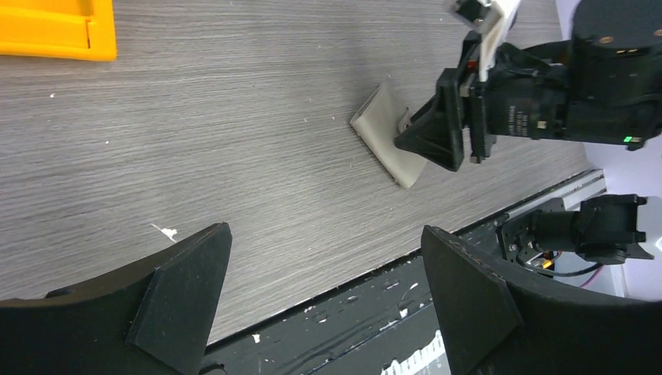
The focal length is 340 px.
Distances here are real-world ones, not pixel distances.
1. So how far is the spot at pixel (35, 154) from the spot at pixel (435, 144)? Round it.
Approx. 0.33 meters.
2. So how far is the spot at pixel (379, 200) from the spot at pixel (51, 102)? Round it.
Approx. 0.31 meters.
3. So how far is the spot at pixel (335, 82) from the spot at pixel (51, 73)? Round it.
Approx. 0.25 meters.
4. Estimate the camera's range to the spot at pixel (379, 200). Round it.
Approx. 0.39 meters.
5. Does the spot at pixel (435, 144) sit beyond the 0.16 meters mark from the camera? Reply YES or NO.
YES.
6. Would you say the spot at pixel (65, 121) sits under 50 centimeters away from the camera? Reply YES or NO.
YES.
